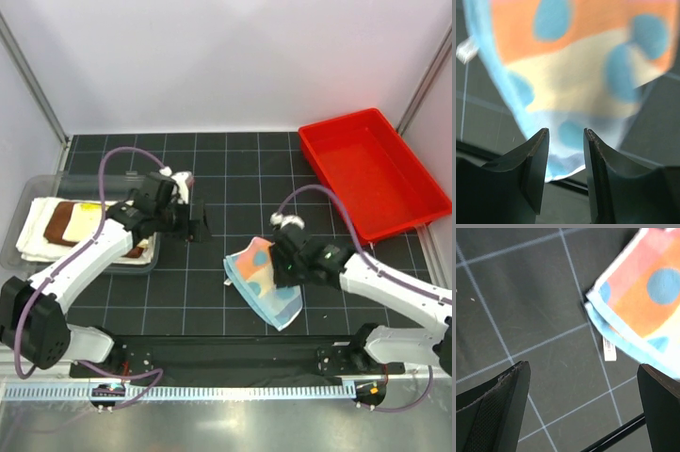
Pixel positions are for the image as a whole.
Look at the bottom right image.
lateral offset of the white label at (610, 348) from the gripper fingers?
1.3 inches right.
